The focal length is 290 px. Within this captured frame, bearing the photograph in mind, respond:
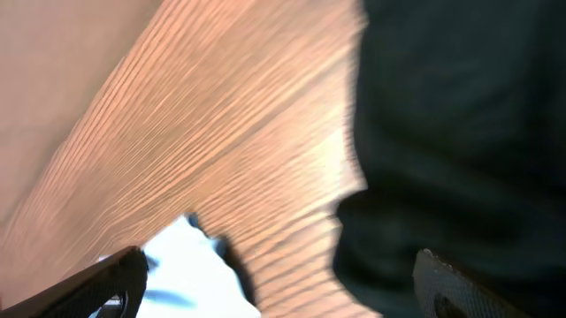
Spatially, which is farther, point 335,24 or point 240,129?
point 240,129

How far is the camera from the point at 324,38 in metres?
0.209

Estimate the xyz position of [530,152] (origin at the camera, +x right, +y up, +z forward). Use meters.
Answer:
(0.126, 0.003, 0.143)

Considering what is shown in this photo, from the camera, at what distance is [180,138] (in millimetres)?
290

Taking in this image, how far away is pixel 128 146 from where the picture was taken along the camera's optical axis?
1.094 ft

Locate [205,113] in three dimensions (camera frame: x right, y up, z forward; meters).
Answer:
(-0.071, 0.042, 0.271)

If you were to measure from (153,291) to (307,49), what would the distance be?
0.301 meters

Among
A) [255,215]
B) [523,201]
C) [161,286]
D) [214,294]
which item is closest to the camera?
[523,201]

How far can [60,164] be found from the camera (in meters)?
0.419

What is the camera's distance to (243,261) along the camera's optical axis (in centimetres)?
26.1

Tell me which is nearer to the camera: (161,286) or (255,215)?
(255,215)

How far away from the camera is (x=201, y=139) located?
27.6 cm

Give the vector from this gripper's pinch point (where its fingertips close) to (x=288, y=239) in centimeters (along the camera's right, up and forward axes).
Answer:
(0.7, -3.3, 14.1)

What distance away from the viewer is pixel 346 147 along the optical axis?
0.207 metres

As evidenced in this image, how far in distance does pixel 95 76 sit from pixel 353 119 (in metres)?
0.327

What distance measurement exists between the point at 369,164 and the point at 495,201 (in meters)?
0.070

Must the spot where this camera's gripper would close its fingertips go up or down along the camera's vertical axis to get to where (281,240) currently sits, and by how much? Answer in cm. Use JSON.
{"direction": "down", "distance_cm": 3.4}

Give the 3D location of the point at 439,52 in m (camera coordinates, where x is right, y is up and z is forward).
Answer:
(0.090, 0.060, 0.162)

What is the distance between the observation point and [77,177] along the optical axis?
0.397m

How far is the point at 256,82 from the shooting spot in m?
0.240

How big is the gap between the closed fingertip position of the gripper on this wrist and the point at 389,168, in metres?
0.111

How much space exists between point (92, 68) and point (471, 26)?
382 millimetres

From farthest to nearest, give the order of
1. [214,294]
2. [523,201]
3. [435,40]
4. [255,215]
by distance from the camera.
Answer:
[214,294] > [255,215] > [435,40] > [523,201]

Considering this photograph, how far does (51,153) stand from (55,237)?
5.20 inches

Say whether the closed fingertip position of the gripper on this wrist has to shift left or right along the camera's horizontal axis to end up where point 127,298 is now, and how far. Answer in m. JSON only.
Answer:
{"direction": "left", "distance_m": 0.045}

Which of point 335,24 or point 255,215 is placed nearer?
point 335,24

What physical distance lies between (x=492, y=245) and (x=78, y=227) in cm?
47.8
